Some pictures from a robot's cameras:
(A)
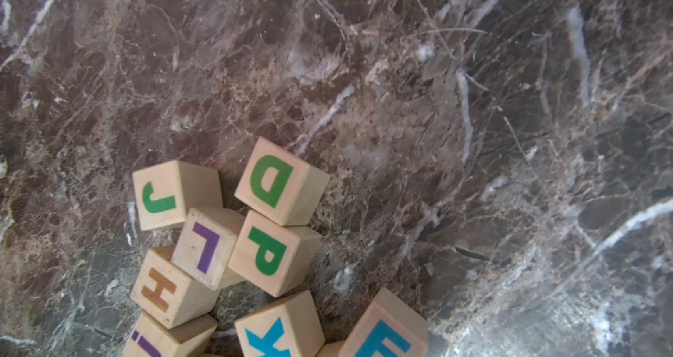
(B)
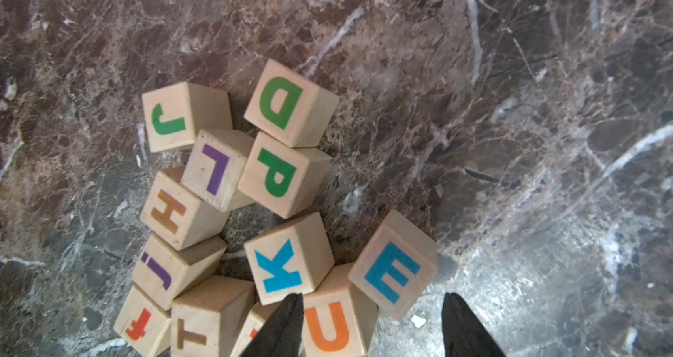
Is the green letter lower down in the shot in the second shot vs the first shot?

No

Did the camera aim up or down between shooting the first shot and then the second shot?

Down

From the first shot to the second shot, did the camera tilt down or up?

Down

